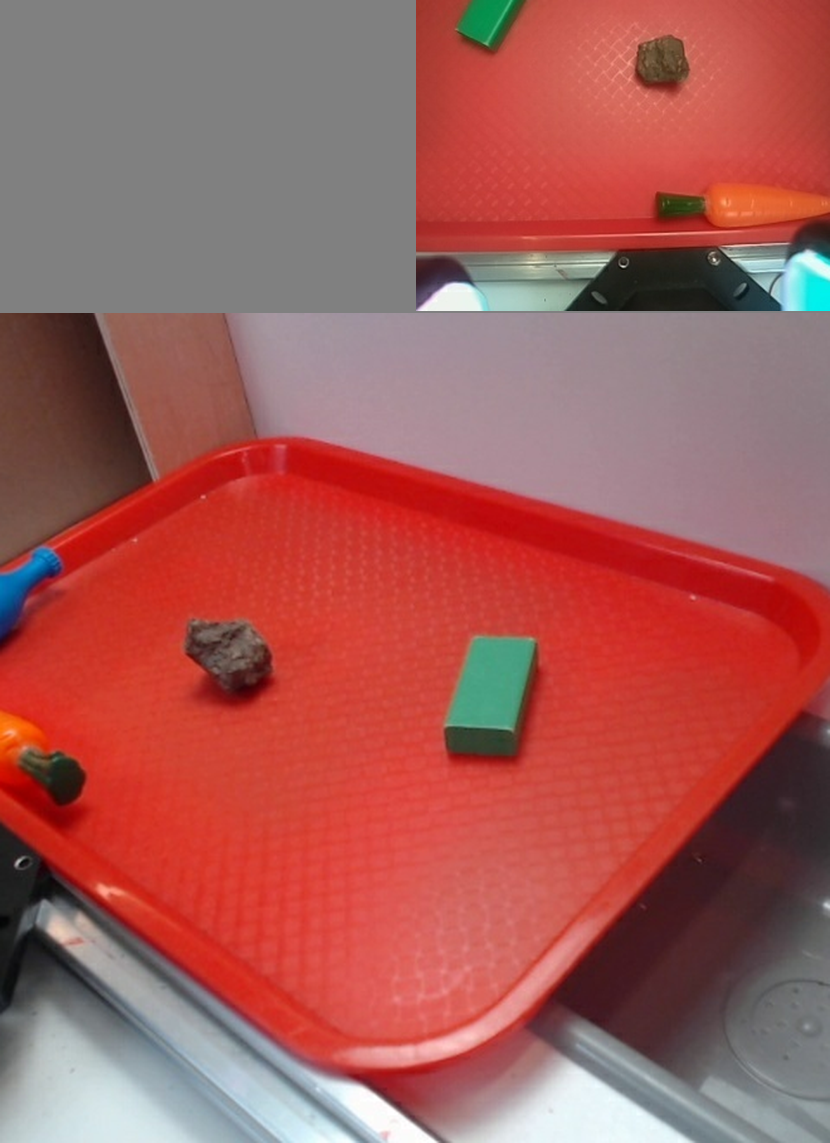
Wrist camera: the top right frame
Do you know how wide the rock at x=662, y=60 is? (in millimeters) 35 mm
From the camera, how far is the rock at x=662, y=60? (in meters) I'd say 0.286 m.
